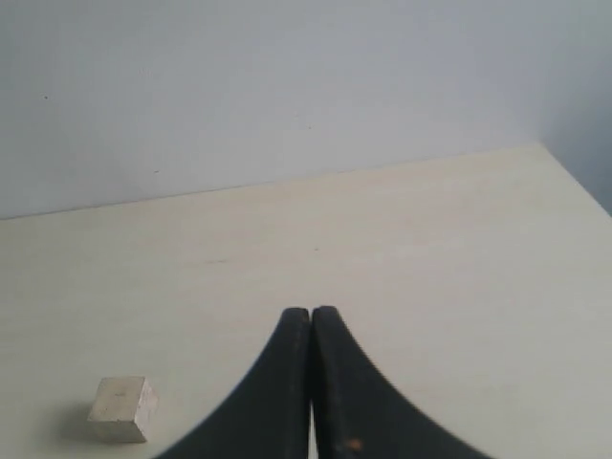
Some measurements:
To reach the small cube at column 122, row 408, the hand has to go left.
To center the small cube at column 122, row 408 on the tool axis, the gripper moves 14.6 cm to the left and 21.1 cm down.
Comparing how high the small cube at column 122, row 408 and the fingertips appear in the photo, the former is lower.
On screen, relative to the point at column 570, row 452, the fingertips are higher.
